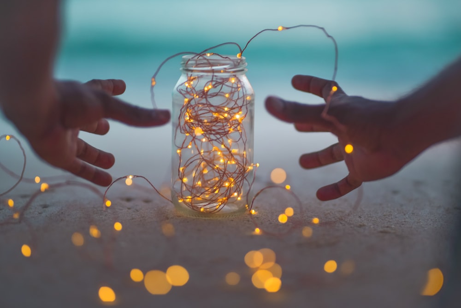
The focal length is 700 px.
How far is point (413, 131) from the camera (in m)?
0.60
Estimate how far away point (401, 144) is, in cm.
61.3
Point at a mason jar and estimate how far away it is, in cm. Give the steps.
Position in the image: (212, 136)
Opposite edges: (211, 216), (214, 54)
Apparent span = sqrt((214 - 211)**2 + (216 - 54)**2) = 162 px
Physical span ~ 16.8 cm
Depth = focal length * physical span / apparent span = 700 * 16.8 / 162 = 72.6 cm
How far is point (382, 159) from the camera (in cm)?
64.3
